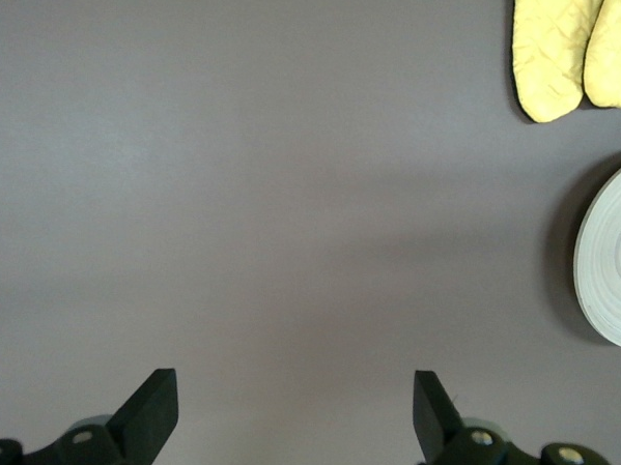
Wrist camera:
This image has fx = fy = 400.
### Measure the spot at (34, 140) to the spot at (339, 461), straight line. In millimeters, please. No need to be exact. Digits only.
594

### The spot at (34, 140) — depth (millimeters)? No need to be exact. Digits only.
477

### distance from camera to the spot at (163, 29) (millimeters)? No need to be exact. Digits only.
470

### Is the spot at (339, 461) nearer than 300 mm to the camera or not?
No

### Would you say the spot at (187, 372) lies more than 1200 mm from where the camera is?
No

### What is the distance between the camera and the spot at (447, 459) (millimeters)? No need to be exact. Digits only.
93

### How far are the spot at (447, 459) and the spot at (163, 29) from each other (millimeters)? No need to be exact. Digits only.
516

### Work out how far the spot at (413, 65) is from the camera's viewpoint. In millimeters, please. No need to be exact. Digits only.
504

